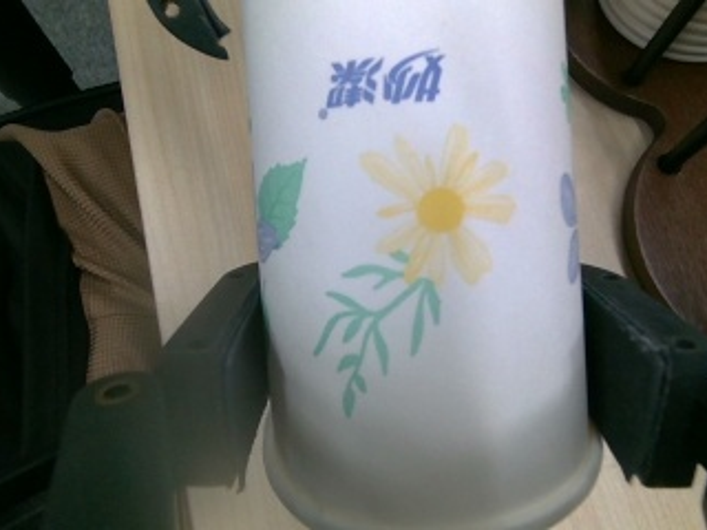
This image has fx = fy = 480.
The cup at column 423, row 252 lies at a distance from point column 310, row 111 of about 22 millimetres.
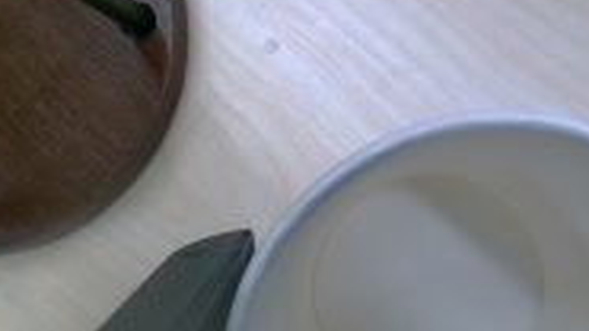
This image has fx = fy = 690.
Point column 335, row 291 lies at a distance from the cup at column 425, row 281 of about 21 millimetres.
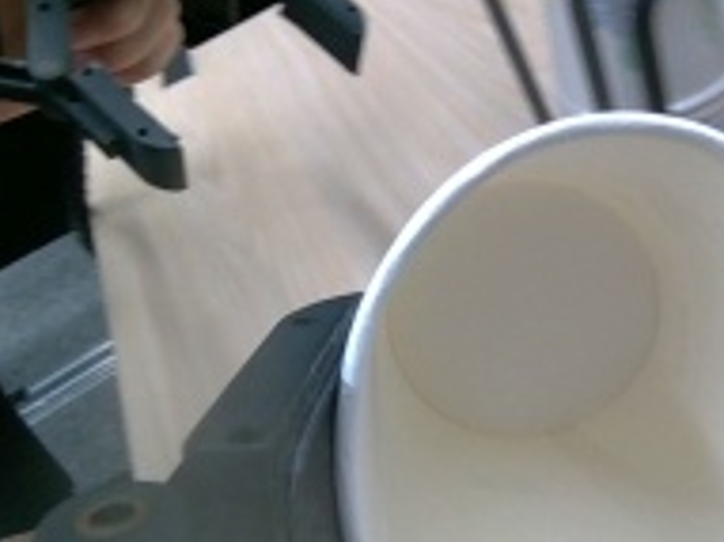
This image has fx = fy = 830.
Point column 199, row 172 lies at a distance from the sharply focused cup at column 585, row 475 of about 371 millimetres.
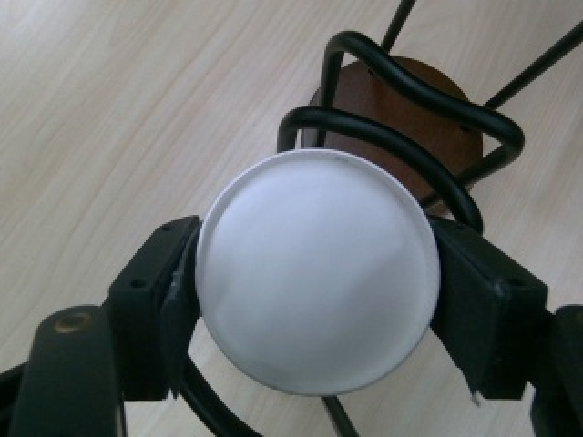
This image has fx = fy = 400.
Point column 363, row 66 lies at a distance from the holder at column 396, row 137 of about 152 millimetres.
